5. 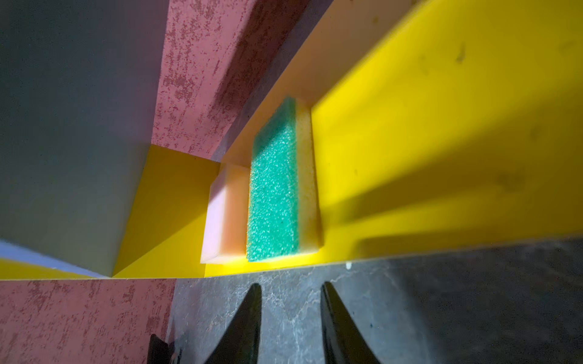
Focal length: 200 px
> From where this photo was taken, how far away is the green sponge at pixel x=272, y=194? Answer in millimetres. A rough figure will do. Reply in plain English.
I'd say 155 millimetres.
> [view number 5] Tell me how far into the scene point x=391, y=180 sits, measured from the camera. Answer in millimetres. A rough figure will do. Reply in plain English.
Around 99 millimetres.
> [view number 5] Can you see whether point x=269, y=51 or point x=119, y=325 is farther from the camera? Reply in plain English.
Point x=119, y=325, it's more distant.
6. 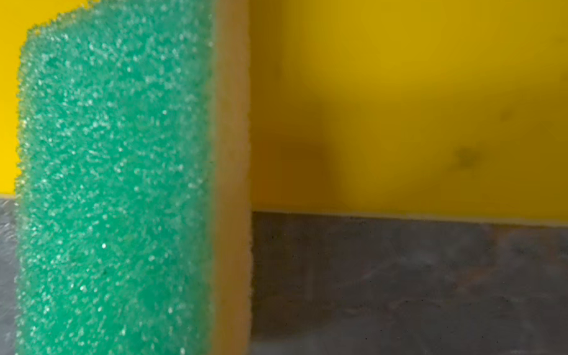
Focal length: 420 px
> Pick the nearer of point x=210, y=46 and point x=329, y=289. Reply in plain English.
Point x=210, y=46, I think.
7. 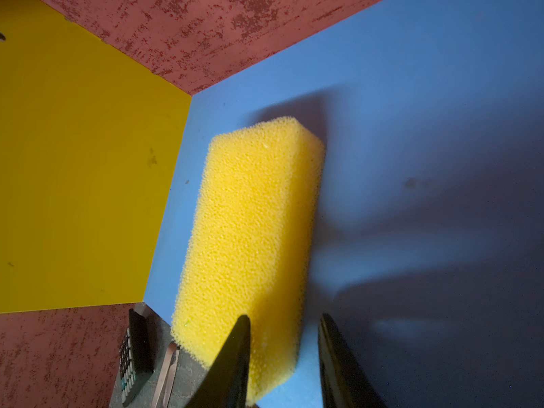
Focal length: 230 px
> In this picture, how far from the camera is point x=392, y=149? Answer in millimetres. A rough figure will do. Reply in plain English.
I'd say 97 millimetres.
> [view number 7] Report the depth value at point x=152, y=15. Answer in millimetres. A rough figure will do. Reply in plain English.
Roughly 309 millimetres from the viewpoint.
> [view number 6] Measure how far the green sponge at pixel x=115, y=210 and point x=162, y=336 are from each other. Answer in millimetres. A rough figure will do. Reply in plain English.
Roughly 31 millimetres in a straight line.
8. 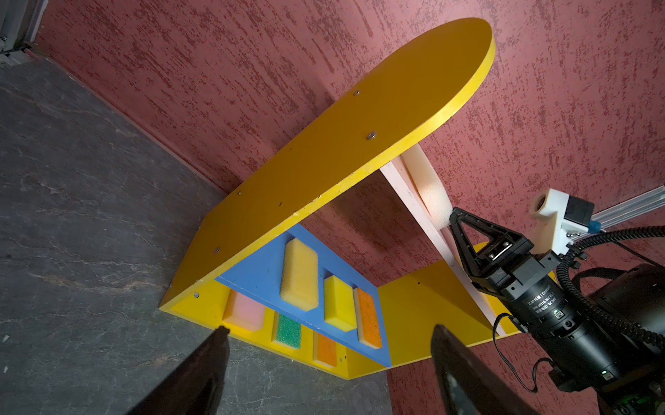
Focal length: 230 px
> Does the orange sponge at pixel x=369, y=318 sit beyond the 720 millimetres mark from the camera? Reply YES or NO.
NO
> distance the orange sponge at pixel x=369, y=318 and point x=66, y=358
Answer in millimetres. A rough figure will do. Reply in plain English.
Looks like 499 millimetres.
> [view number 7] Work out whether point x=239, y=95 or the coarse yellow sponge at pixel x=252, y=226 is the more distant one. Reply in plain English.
That would be point x=239, y=95.
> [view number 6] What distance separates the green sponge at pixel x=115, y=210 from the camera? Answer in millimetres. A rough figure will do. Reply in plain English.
It's roughly 99 millimetres from the lens.
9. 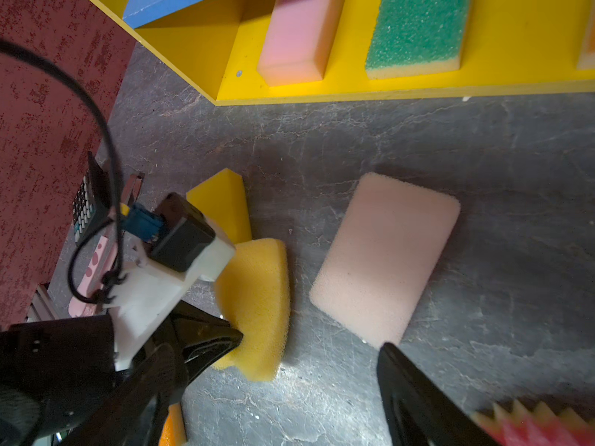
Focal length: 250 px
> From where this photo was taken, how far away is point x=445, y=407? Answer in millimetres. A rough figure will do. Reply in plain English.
About 70 millimetres from the camera.
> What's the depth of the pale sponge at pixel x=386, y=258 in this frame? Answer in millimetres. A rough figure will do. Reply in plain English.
I'd estimate 191 millimetres.
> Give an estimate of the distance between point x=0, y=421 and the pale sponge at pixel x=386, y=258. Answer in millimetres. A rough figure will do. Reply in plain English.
roughly 229 millimetres
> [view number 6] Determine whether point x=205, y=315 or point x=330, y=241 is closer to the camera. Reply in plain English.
That's point x=205, y=315.
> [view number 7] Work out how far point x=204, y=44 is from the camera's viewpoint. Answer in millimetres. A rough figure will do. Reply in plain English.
Point x=204, y=44 sits about 341 millimetres away.
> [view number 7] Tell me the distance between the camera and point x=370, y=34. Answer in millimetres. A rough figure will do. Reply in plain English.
About 115 millimetres from the camera.
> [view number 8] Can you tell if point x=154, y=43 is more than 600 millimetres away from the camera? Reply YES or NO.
NO
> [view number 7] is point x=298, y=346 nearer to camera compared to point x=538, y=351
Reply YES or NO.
NO
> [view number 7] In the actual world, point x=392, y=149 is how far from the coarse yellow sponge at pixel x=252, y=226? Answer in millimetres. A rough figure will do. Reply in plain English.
They're about 69 millimetres apart.
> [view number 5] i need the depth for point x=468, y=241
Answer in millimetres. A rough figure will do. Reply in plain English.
Around 71 millimetres.
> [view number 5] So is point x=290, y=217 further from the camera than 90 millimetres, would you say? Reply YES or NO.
YES
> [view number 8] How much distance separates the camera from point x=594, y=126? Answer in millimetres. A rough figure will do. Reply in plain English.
About 527 millimetres.
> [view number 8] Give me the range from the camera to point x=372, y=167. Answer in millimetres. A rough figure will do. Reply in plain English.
Looks like 219 millimetres.
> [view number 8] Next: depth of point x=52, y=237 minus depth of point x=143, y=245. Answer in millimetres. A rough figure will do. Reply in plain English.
-83 millimetres.
